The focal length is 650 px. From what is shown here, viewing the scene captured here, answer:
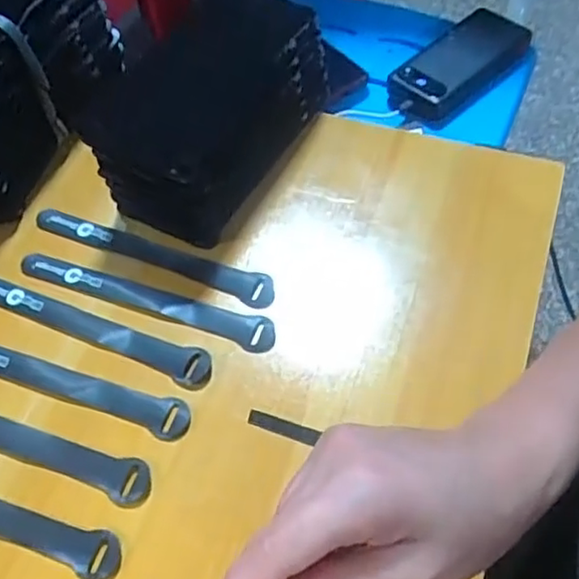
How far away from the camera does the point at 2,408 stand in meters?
0.43

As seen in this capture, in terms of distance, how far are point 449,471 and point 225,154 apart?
1.246ft

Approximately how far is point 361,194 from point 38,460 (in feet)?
1.00

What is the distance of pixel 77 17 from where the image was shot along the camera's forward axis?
56.5 cm

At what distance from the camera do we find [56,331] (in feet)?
1.53

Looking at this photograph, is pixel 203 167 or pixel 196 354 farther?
pixel 203 167

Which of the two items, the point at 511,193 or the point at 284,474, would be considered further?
the point at 511,193

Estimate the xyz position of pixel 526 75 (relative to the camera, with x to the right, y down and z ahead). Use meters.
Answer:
(0.300, -0.270, 0.824)

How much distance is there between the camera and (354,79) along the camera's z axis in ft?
2.44

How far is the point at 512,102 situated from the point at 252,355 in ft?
1.79

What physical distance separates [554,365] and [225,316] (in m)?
0.23

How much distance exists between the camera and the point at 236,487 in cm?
39.5

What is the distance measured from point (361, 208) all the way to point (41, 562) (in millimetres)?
328

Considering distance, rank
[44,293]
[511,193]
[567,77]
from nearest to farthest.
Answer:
[44,293] < [511,193] < [567,77]

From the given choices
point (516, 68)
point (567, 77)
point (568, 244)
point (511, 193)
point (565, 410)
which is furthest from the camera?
point (567, 77)

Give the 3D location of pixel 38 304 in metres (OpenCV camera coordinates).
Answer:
(-0.186, 0.011, 0.479)

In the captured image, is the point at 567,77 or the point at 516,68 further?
the point at 567,77

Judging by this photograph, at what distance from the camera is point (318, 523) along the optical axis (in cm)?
21.6

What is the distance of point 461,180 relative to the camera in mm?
532

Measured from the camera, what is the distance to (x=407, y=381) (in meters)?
0.44

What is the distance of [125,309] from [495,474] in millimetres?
307

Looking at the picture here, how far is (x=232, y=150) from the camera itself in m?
0.55

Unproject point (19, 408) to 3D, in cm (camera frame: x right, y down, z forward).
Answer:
(-18.1, 8.0, 43.3)
